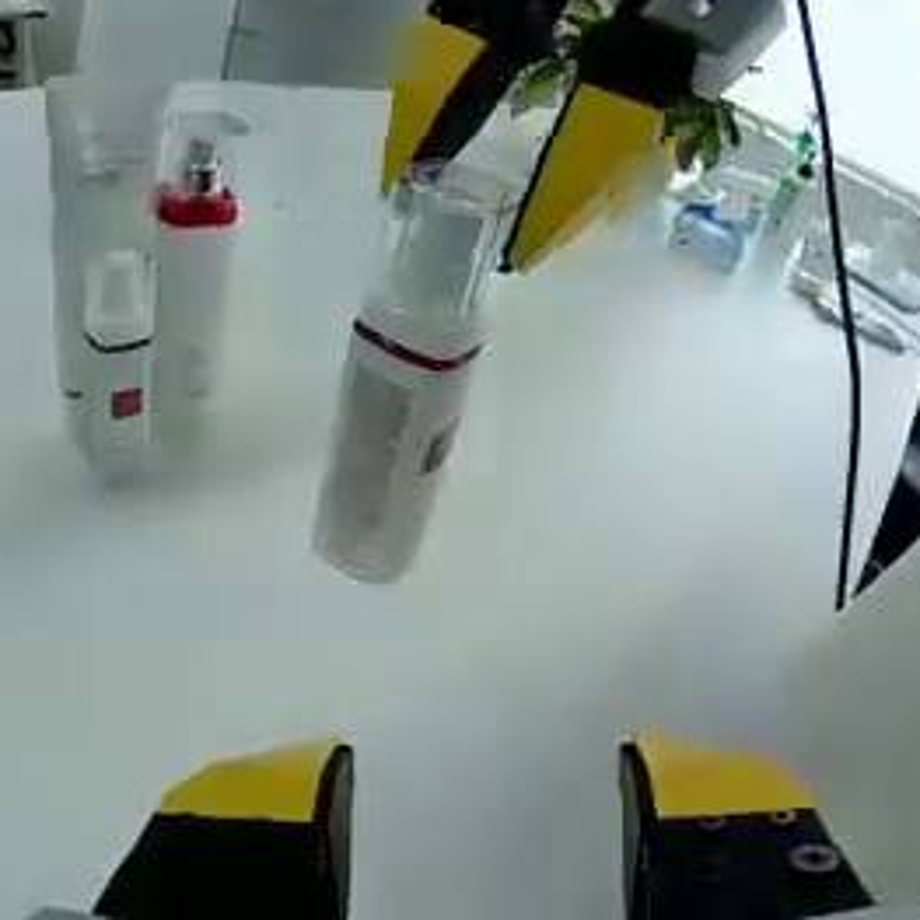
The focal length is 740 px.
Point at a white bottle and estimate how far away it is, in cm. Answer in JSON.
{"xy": [414, 344], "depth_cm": 17.1}
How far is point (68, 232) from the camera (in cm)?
28.4
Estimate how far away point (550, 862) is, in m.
0.234
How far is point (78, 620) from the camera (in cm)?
26.1
